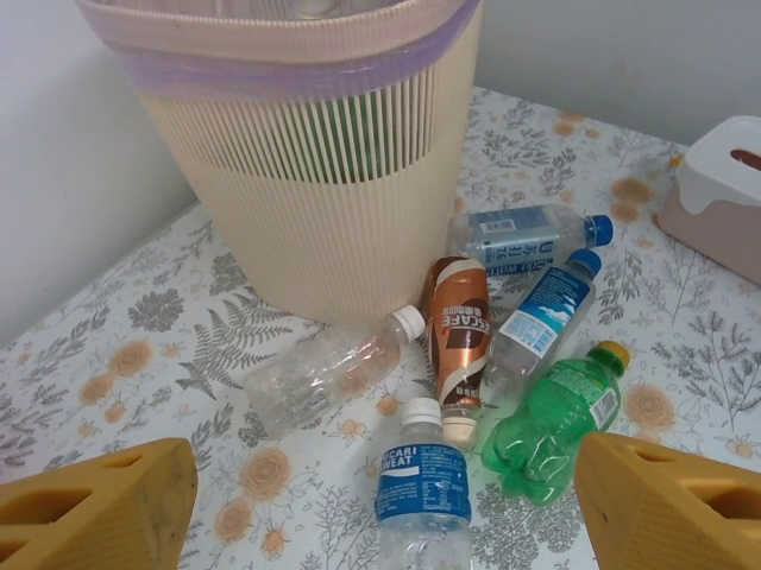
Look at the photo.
Versus the green bottle at (553, 416), is the Pocari Sweat bottle at (422, 475) further right or further left in the image? Format: JSON
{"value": "left"}

For the brown Nescafe bottle at (458, 339) to reach the location of the green bottle at (553, 416), what distances along the camera's left/right, up/down and forward/back are needed? Answer in m. Use signs: + is left and down and forward. Format: JSON
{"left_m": -0.058, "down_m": 0.049, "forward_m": -0.058}

I need the image direction: is the Pocari Sweat bottle at (422, 475) up or down from the brown Nescafe bottle at (458, 339) in this shot? Format: JSON
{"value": "down"}

